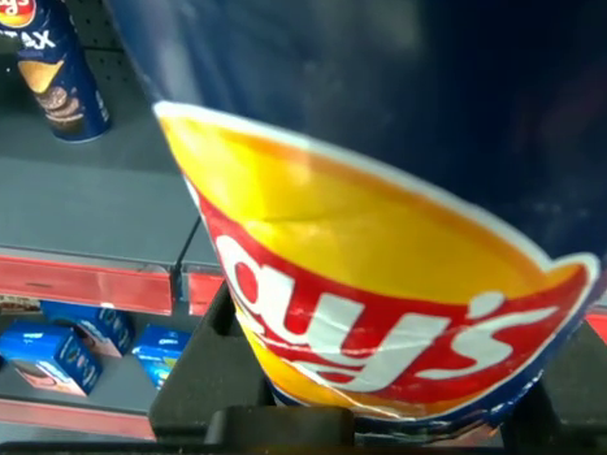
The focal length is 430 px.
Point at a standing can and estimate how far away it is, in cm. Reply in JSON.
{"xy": [47, 52], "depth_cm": 45.3}
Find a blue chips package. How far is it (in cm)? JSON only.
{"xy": [391, 247], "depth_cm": 4.7}
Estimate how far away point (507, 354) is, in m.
0.062
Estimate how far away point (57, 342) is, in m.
0.603
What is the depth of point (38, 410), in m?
0.661
